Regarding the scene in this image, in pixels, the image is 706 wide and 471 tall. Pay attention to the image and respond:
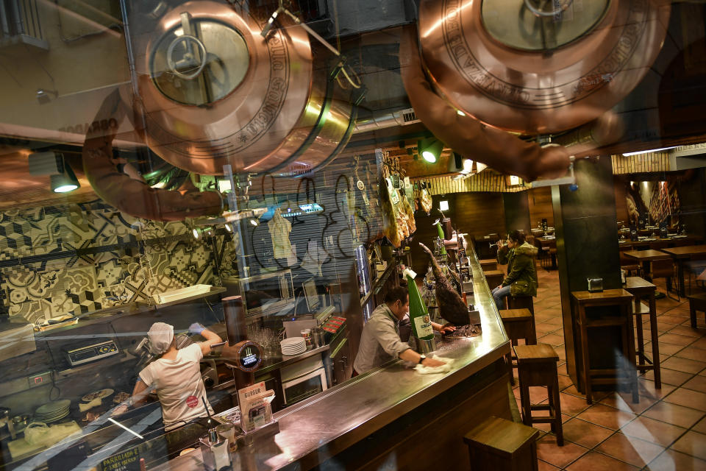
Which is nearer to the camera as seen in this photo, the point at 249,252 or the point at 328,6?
the point at 328,6

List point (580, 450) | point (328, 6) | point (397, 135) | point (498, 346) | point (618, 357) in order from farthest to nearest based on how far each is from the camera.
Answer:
point (618, 357) > point (580, 450) > point (498, 346) > point (397, 135) > point (328, 6)

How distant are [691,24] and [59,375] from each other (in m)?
4.00

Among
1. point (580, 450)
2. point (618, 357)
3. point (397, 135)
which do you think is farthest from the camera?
point (618, 357)

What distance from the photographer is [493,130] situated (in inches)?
48.4

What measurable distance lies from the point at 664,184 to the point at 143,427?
9.21 ft

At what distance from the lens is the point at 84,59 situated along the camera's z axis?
166 cm

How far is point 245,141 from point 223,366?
2323mm

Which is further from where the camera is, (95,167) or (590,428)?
(590,428)

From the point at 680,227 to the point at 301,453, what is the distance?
6.72ft

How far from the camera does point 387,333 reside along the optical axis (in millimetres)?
2361

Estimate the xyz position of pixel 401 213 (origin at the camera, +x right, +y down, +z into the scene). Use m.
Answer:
(0.48, -0.22, 3.96)

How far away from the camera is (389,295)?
256 cm

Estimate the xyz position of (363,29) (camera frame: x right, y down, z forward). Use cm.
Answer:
(4, -75, 146)

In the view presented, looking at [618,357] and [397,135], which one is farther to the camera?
[618,357]

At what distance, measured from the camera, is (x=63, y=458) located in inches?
65.0

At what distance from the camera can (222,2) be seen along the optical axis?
1380 millimetres

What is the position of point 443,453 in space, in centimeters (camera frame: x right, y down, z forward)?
(46, 112, 206)

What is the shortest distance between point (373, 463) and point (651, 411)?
2.89 m

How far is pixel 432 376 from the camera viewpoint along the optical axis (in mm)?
2025

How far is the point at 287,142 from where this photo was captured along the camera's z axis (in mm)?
1487

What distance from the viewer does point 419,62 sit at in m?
1.31

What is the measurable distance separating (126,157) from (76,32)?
22.6 inches
